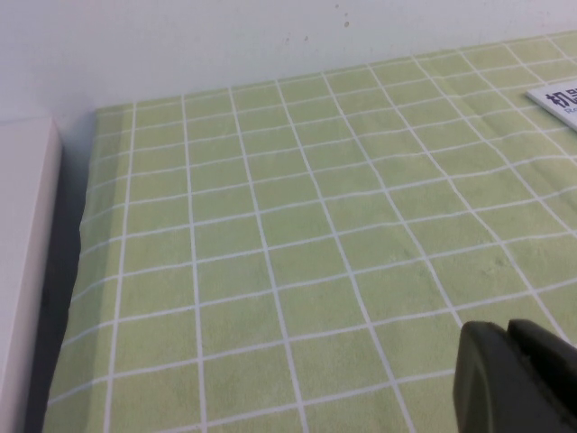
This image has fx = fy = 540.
The camera is separated from point column 200, row 262 by 37.3 cm.
The distance from point column 345, row 131 to point column 453, row 370 is 25.6 cm.
A straight line from point column 527, row 41 to point column 200, row 262 would be 44.9 cm long.
